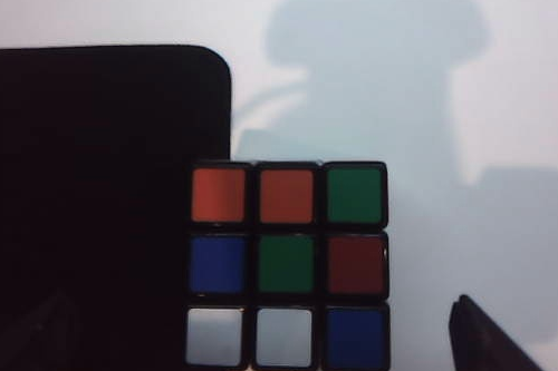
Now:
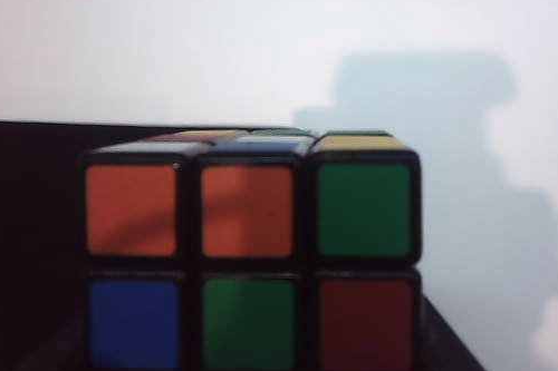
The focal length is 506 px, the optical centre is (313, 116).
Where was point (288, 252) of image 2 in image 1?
moved
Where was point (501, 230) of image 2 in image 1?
[438, 156]
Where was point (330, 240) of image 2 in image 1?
moved
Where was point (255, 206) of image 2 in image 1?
moved
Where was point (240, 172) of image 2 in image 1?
moved
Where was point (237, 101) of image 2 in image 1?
[103, 14]
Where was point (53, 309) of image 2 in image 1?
out of view
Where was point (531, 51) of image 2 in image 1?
out of view
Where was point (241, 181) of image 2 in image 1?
moved
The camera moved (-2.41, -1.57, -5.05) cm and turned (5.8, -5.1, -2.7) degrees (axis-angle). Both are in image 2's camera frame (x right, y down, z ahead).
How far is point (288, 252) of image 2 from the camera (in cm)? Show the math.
Same point in image 1: it moved, so can't triangulate
Estimated depth: about 8.4 cm
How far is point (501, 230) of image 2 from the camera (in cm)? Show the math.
Same point in image 1: (438, 156)
Lens distortion: small
Without the rotation = (438, 156) rotated by (-5.8, 5.1, 2.7) degrees = (486, 217)
Shift in x = 486 - 501 = -15 px
Pixels from centre = 486 - 313 = 173 px
Depth = (focal length * move right - pixels from centre * move ahead) / shift = (506 * (-2.41) - 173 * (-5.05)) / (-15) = (-1219.46 - (-873.65)) / (-15) = -345.81 / (-15) = 23.1 cm
